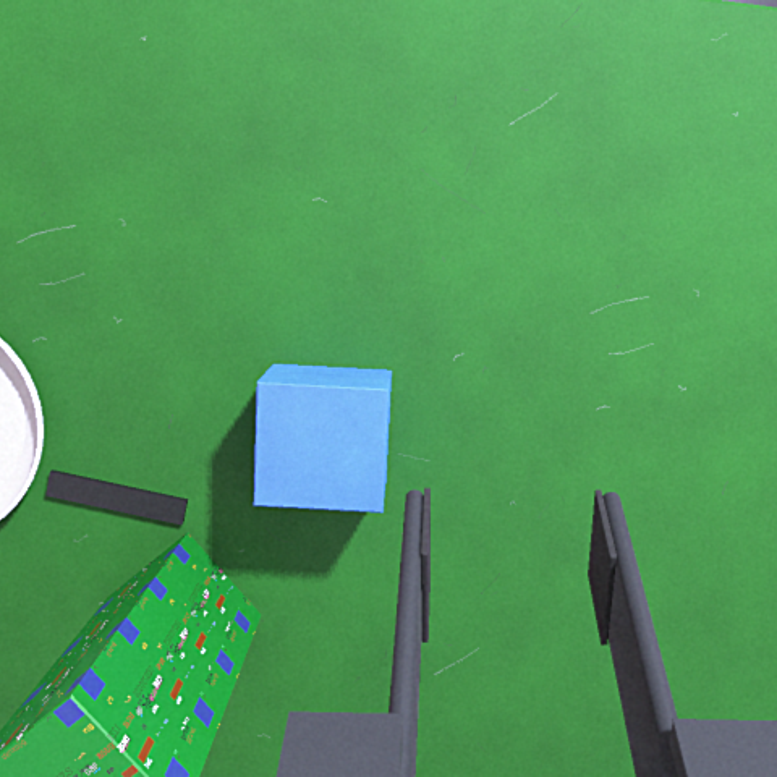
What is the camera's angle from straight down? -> ~10°.
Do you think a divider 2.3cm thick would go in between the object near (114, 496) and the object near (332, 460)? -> Yes.
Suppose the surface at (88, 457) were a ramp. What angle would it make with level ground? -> ~0°.
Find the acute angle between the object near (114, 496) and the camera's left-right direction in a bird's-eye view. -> ~12°.
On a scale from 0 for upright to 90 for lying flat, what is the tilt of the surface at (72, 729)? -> ~90°.
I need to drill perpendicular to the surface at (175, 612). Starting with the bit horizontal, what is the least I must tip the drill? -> ~0°.
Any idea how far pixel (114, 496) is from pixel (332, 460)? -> ~14.5cm.
